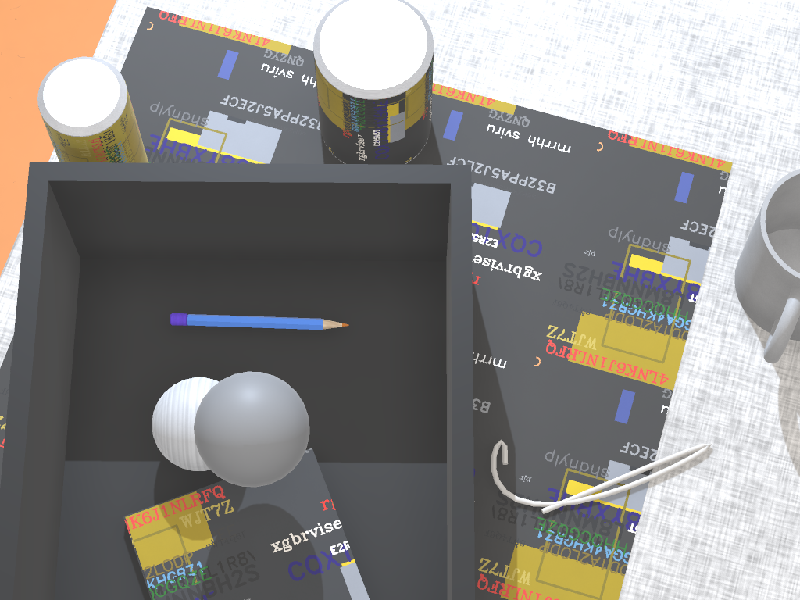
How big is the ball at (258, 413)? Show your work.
Real span ≈ 6.6 cm
Opposite edges: (226, 480), (277, 377)
Span in the image = √((277 − 226)² + (480 − 377)²) = 115 px
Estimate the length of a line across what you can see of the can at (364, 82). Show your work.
Real span ≈ 7.1 cm
Opposite edges: (316, 82), (432, 82)
Span in the image = 432 − 316 = 116 px
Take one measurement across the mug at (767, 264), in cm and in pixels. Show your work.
Real span ≈ 10.2 cm
Opposite edges: (767, 194), (767, 362)
Span in the image = 362 − 194 = 168 px
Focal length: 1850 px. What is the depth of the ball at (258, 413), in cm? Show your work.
Distance from the camera = focal length × real span ÷ span in the image = 1850 × 6.6 ÷ 115 = 106.2 cm
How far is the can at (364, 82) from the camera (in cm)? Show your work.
Distance from the camera = focal length × real span ÷ span in the image = 1850 × 7.1 ÷ 116 = 113.2 cm
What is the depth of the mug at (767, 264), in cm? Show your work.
Distance from the camera = focal length × real span ÷ span in the image = 1850 × 10.2 ÷ 168 = 112.3 cm
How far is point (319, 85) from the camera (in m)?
1.150
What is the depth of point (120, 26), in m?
1.259
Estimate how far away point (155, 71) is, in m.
1.246
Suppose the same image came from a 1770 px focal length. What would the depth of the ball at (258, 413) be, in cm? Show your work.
Distance from the camera = focal length × real span ÷ span in the image = 1770 × 6.6 ÷ 115 = 101.6 cm
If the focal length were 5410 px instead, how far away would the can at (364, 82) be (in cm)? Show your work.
Distance from the camera = focal length × real span ÷ span in the image = 5410 × 7.1 ÷ 116 = 331.1 cm
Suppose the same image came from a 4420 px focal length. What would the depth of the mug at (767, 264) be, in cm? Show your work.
Distance from the camera = focal length × real span ÷ span in the image = 4420 × 10.2 ÷ 168 = 268.4 cm
